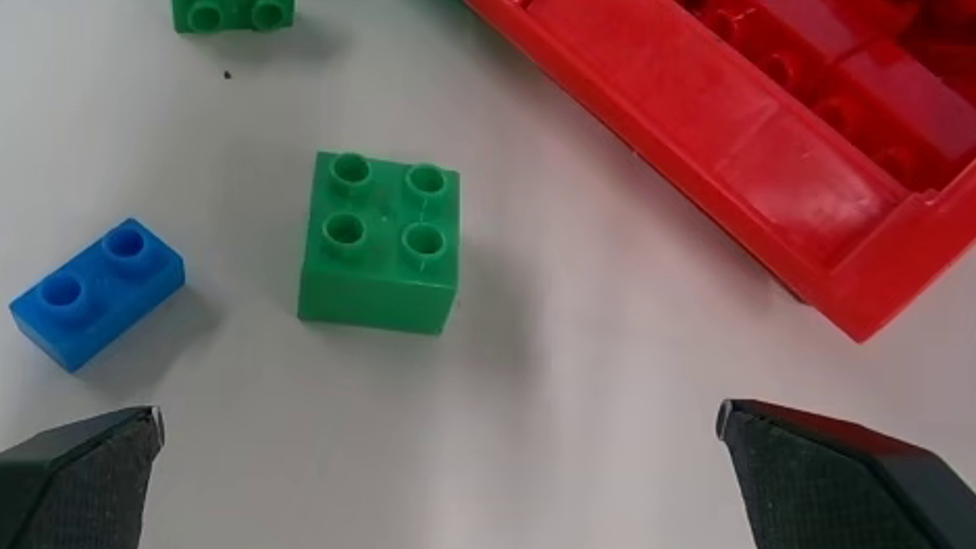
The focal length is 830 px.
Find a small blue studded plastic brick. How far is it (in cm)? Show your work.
Location: (115, 283)
Edges: (36, 342), (162, 243)
Apparent size = √((162 − 36)² + (342 − 243)²) = 160 px
True size ≈ 3.3 cm
Distance from the camera = focal length × true size / apparent size = 830 × 3.3 / 160 = 17.1 cm
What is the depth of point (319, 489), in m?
0.162
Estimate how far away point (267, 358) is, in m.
0.176
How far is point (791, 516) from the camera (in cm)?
8.8
